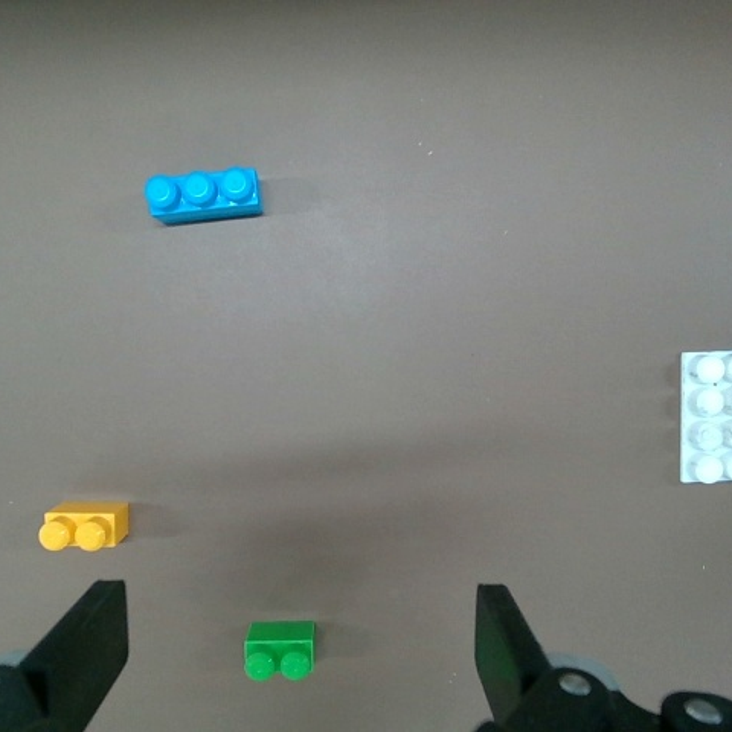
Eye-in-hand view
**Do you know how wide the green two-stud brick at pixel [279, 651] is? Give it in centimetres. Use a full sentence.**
To grasp the green two-stud brick at pixel [279, 651], the gripper must open about 6.3 cm.

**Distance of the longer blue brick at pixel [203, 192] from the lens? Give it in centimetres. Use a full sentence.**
The distance from the camera to the longer blue brick at pixel [203, 192] is 49.3 cm.

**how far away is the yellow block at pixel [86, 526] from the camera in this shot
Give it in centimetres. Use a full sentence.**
The range from the camera to the yellow block at pixel [86, 526] is 51.1 cm.

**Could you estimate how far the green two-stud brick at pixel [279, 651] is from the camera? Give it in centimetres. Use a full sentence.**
From where the picture was taken, the green two-stud brick at pixel [279, 651] is about 53.2 cm away.

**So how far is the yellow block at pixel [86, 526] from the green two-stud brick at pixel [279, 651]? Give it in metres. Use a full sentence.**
distance from the yellow block at pixel [86, 526] to the green two-stud brick at pixel [279, 651] is roughly 0.205 m

